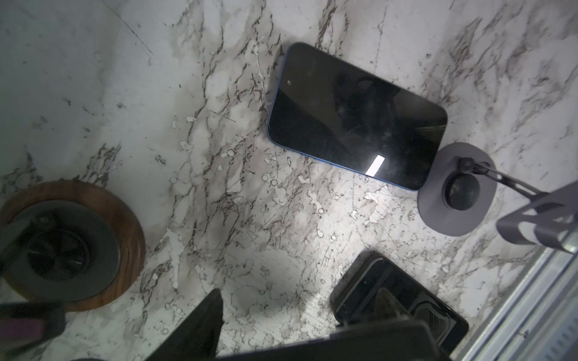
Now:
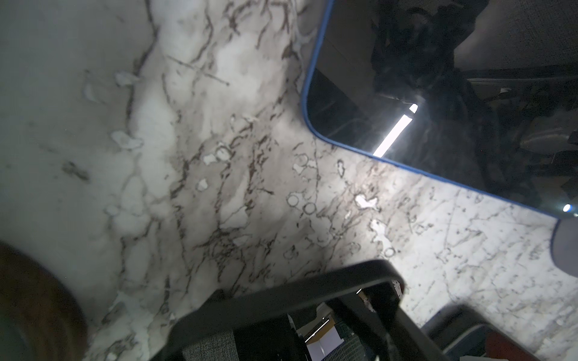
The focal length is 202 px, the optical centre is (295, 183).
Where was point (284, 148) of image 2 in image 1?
[260, 150]
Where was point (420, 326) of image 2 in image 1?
[348, 266]
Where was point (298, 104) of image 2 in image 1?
[266, 130]
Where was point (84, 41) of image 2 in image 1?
[176, 104]
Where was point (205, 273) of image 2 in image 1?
[216, 220]
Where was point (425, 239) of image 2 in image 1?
[340, 203]
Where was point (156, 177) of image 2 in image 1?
[197, 163]
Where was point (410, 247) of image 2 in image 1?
[332, 208]
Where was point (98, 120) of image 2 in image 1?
[175, 136]
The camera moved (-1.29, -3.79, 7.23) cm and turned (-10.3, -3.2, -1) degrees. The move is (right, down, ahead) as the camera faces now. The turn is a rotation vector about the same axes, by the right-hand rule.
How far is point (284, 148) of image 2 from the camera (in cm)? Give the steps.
Same point in image 1: (260, 150)
Lens distortion: small
Without the rotation = (260, 150) rotated by (10.3, 3.2, 1) degrees = (271, 111)
Shift in y = 111 - 148 = -37 px
Pixels from centre = 111 - 183 = -72 px
Depth = (focal length × move down - pixels from centre × move ahead) / shift = (202 × (-3.79) - (-72) × 7.23) / (-37) = (-765.58 - (-520.56)) / (-37) = -245.02 / (-37) = 6.6 cm
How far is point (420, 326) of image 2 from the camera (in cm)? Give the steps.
Same point in image 1: (348, 266)
Lens distortion: small, but non-square pixels can throw off triangulation
Depth by eye ≈ 11.3 cm
